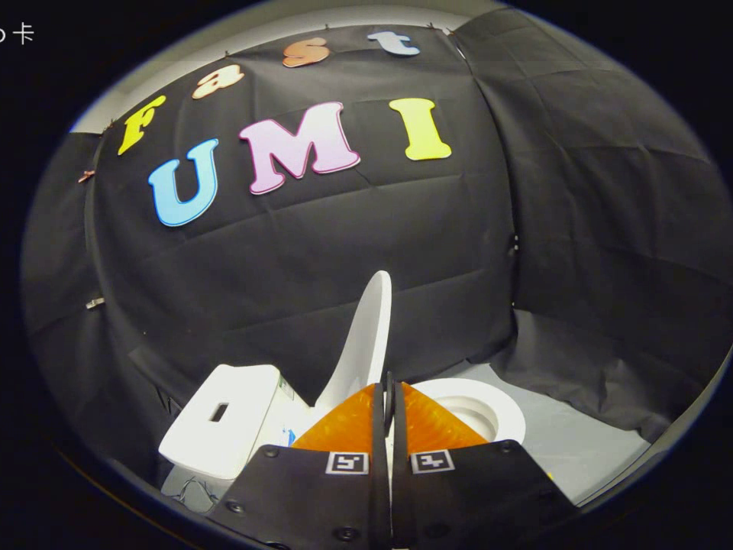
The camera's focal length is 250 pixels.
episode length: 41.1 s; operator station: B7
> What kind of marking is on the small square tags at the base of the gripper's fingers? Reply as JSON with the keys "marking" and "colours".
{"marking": "square fiducial marker pattern", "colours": ["black", "white"]}
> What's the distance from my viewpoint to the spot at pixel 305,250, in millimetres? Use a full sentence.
From where the picture was taken, the spot at pixel 305,250 is about 776 mm away.
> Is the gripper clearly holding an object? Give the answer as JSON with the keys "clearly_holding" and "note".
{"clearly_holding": false, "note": "The fingers are close together and no object can be clearly made out between them"}
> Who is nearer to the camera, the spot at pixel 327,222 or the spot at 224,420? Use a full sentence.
In the comparison between the spot at pixel 327,222 and the spot at 224,420, the closer to the camera is the spot at 224,420.
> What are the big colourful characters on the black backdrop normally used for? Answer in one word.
Spelling
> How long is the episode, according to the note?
41.1 seconds
